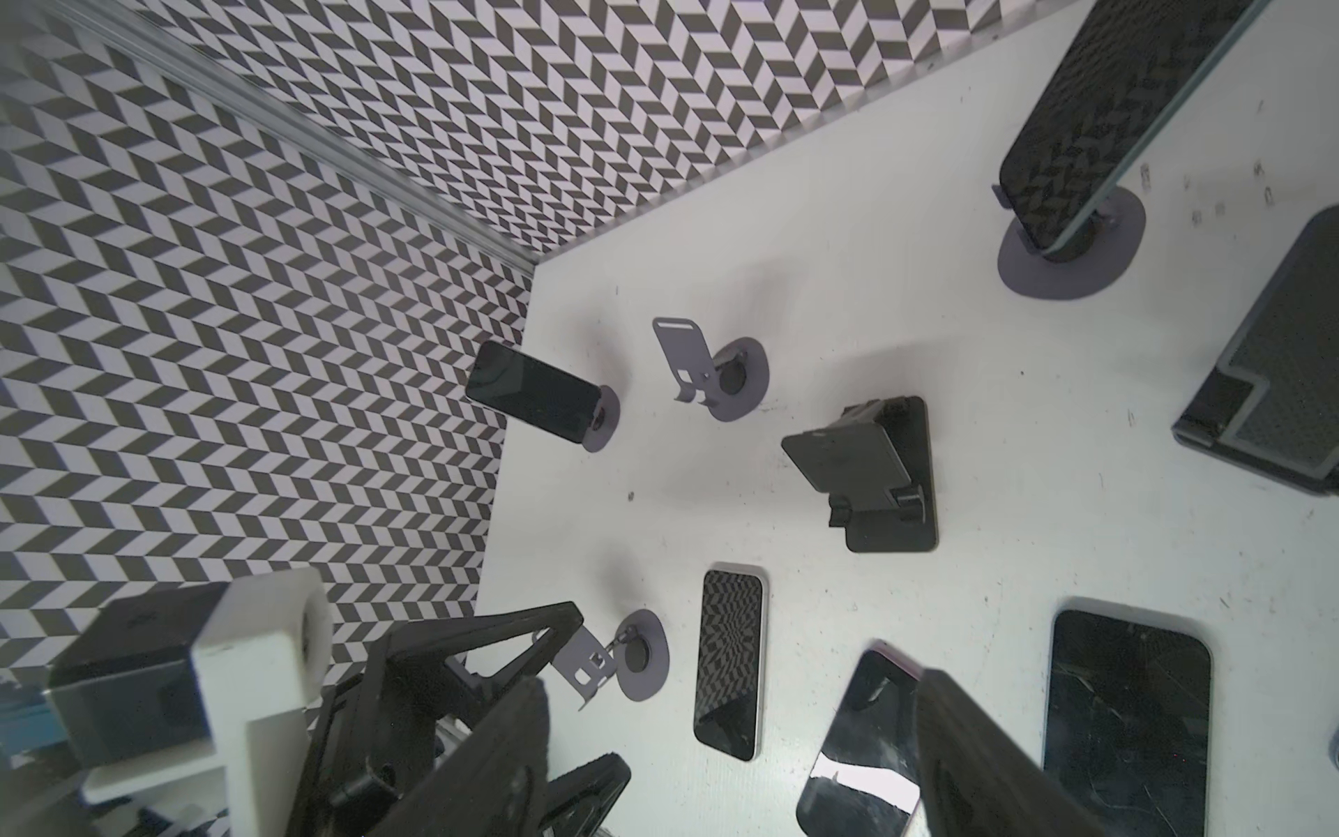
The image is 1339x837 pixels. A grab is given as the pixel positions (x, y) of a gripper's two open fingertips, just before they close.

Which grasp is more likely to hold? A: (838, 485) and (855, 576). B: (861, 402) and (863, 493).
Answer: B

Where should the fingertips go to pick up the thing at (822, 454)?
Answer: [[787, 470], [908, 441]]

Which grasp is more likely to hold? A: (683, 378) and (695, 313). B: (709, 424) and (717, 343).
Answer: A

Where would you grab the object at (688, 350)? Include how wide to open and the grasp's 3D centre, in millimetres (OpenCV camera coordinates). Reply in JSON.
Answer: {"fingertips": [[661, 388], [688, 311]], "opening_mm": 73, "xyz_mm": [-40, -82, 443]}

